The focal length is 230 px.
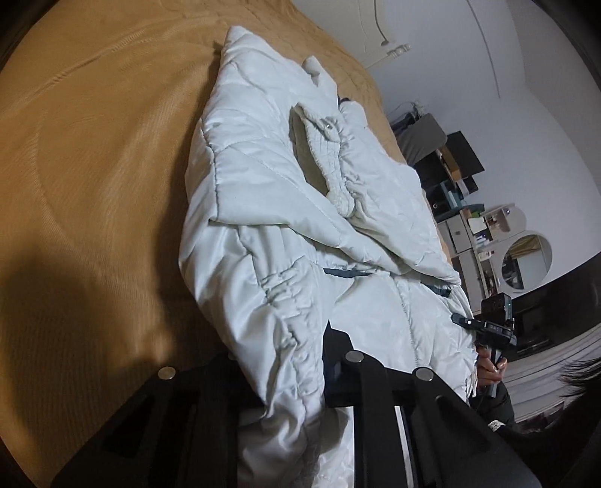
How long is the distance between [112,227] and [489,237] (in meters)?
2.199

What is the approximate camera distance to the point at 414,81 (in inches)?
57.79

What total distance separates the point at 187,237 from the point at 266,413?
0.227 feet

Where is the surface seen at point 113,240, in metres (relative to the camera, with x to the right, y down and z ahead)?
(-0.073, -0.004, 0.073)

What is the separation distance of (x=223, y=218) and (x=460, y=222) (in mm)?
1955

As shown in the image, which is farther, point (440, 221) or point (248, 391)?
point (440, 221)

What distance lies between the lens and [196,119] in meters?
0.129

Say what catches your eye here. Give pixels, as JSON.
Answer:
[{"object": "tan bed", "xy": [94, 169]}]

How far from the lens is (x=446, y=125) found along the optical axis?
1.908 m

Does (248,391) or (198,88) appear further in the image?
(198,88)

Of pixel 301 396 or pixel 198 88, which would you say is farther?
pixel 198 88

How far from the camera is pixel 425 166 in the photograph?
174.4cm

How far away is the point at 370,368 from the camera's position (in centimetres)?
7.0

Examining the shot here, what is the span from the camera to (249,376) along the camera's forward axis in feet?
0.217

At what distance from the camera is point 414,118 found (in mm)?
1817

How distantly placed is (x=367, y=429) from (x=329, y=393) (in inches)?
0.98

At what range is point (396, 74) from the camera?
1.409m

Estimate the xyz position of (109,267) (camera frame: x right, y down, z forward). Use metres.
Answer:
(-0.072, 0.006, 0.069)
